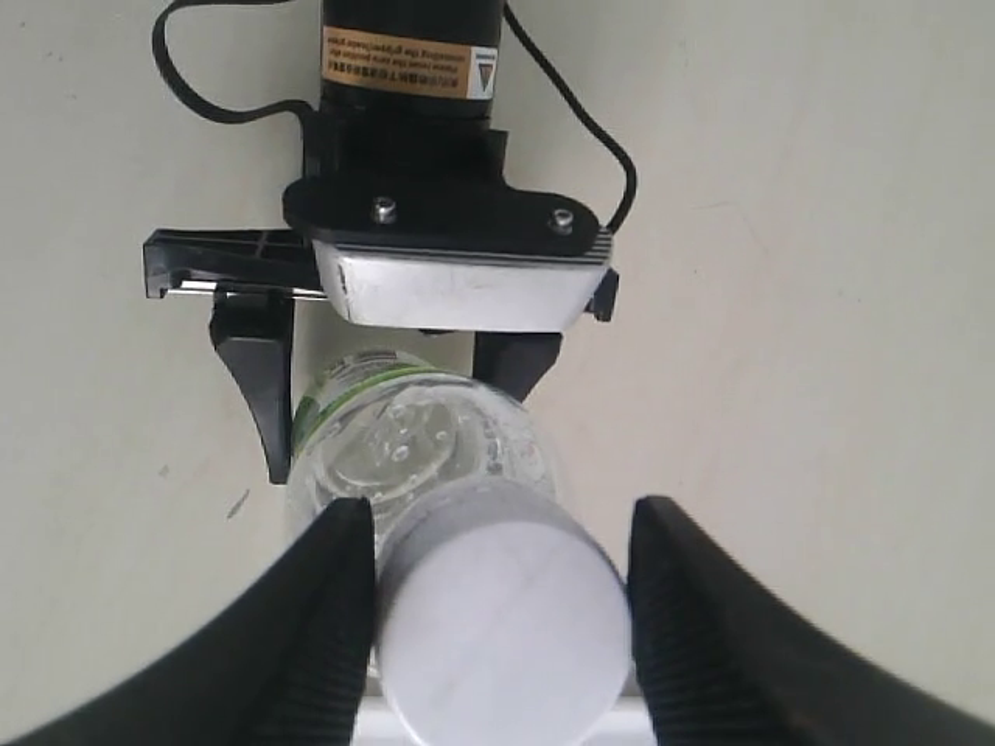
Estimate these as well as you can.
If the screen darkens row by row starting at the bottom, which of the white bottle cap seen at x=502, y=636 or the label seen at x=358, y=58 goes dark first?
The white bottle cap
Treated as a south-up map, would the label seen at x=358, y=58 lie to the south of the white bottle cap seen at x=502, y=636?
Yes
